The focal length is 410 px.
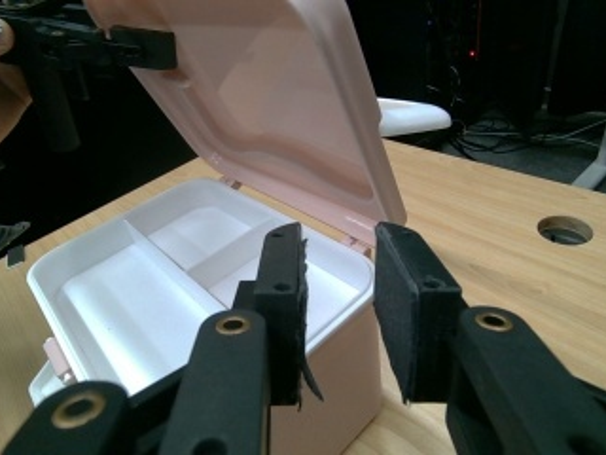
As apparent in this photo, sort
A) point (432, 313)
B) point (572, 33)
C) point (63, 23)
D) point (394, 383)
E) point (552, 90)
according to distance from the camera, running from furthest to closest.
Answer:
1. point (552, 90)
2. point (572, 33)
3. point (394, 383)
4. point (63, 23)
5. point (432, 313)

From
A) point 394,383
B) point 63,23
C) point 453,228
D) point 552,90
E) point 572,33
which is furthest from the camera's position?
point 552,90

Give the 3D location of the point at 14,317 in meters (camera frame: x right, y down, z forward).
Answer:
(-0.325, 0.101, 0.462)

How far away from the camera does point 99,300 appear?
29.6 centimetres

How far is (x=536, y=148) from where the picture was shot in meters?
1.815

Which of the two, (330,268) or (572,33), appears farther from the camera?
(572,33)

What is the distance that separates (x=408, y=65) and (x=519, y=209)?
1.408 meters

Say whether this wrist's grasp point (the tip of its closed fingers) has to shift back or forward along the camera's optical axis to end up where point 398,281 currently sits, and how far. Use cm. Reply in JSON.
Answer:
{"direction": "back", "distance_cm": 3.1}

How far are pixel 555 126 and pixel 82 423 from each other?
225.7 centimetres

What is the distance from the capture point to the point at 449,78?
195.0cm

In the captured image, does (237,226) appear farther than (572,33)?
No

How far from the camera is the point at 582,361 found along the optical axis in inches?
12.02

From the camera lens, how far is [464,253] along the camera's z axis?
1.375ft

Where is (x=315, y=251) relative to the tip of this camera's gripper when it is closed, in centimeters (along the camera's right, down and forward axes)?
(-0.1, 0.9, 16.5)

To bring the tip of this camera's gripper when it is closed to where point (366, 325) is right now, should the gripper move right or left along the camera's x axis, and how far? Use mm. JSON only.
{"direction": "right", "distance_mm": 27}

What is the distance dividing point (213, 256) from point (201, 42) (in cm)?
13.5

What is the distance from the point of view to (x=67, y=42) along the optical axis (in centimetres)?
24.8

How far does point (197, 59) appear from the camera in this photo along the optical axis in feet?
0.881

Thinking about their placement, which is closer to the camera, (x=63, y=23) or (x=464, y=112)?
(x=63, y=23)

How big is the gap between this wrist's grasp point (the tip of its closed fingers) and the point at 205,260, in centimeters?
18.2

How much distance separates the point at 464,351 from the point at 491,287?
1.141 feet

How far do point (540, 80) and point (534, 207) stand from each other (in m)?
1.752

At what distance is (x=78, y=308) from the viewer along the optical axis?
0.294 m

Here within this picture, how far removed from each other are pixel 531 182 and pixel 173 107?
418 mm

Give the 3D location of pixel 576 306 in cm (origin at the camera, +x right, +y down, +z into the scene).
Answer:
(23.2, 6.7, 34.5)

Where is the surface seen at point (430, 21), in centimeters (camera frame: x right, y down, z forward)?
(56.1, -90.2, 179.1)

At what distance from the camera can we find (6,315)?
0.468 meters
